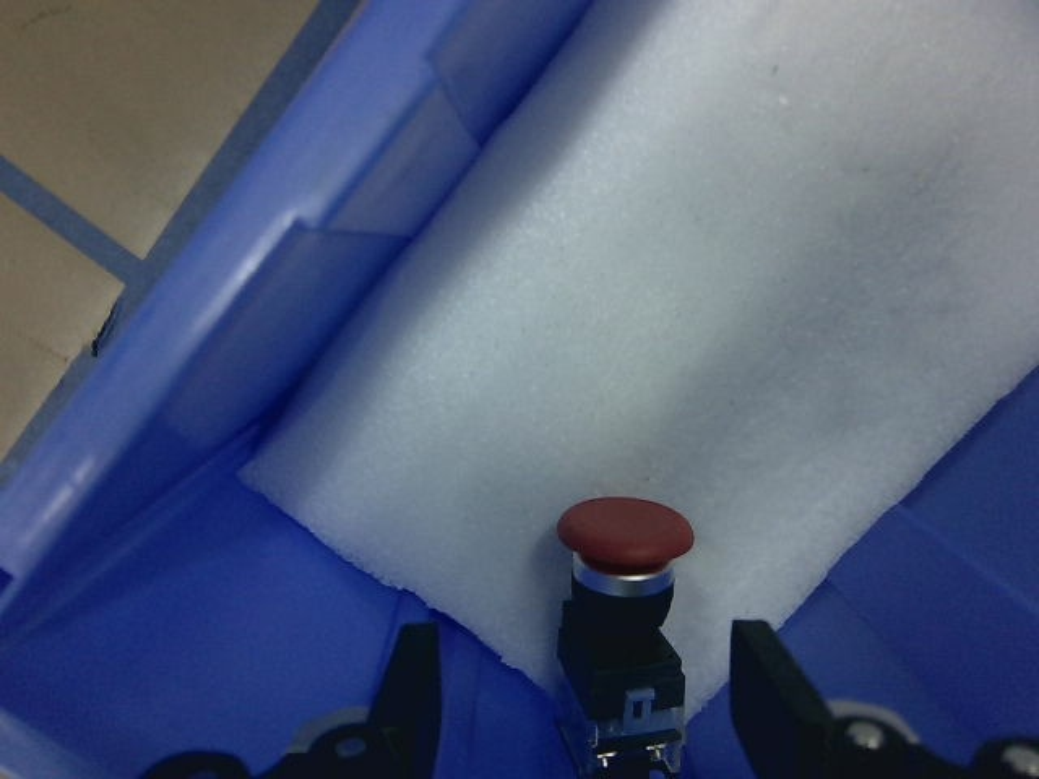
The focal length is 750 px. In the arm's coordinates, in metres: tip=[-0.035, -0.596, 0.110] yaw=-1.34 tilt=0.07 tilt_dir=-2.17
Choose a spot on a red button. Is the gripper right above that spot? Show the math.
Red button: at (622, 536)
Spot straight below the gripper: (553, 534)
Offset right in the picture ≈ 0.017 m
Offset up in the picture ≈ 0.008 m
Picture right, in the arm's axes = (cos(yaw), sin(yaw)) = (cos(-1.34), sin(-1.34)) = (0.229, -0.973)
Picture up, in the arm's axes = (-sin(yaw), cos(yaw)) = (0.973, 0.229)
Move = offset right × picture right + offset up × picture up = 0.017 × (0.229, -0.973) + 0.008 × (0.973, 0.229) = (0.012, -0.015) m
Goal = tip + move = (-0.035, -0.596) + (0.012, -0.015) = (-0.023, -0.611) m
Length of the move = √(0.012² + (-0.015)²) = 0.019 m
Lined up (within 0.02 m)? 0.019 < 0.02, so yes
